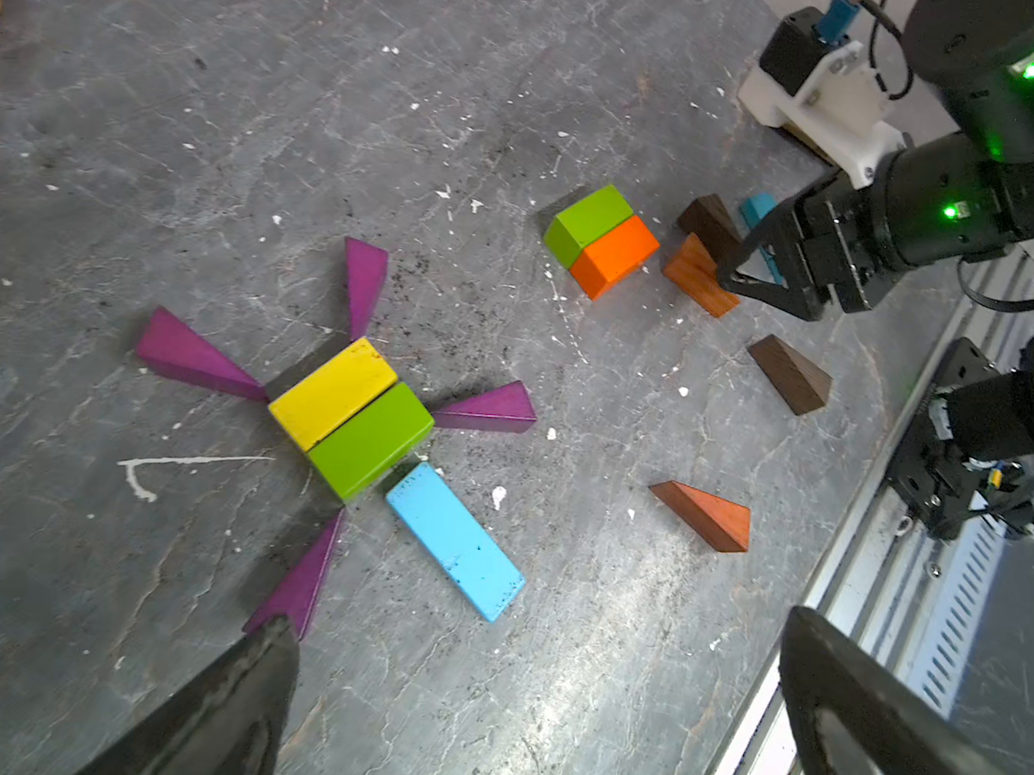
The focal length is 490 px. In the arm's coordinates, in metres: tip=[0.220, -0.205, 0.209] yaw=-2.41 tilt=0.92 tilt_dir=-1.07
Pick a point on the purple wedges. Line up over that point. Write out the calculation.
Purple wedges: at (199, 361)
Going straight down, the gripper lands at: (434, 615)
Error right in the image ≈ -0.128 m
Error up in the image ≈ 0.110 m
Image right, in the arm's axes = (cos(yaw), sin(yaw)) = (cos(-2.41), sin(-2.41)) = (-0.744, -0.668)
Image up, in the arm's axes = (-sin(yaw), cos(yaw)) = (0.668, -0.744)
Move = error right * image right + error up * image up = -0.128 * (-0.744, -0.668) + 0.110 * (0.668, -0.744) = (0.169, 0.004) m
Target = tip + move = (0.220, -0.205) + (0.169, 0.004) = (0.389, -0.201) m
Distance to move = sqrt(0.169^2 + 0.004^2) = 0.169 m
Lined up before the move (within 0.02 m)? 0.169 >= 0.02, so no
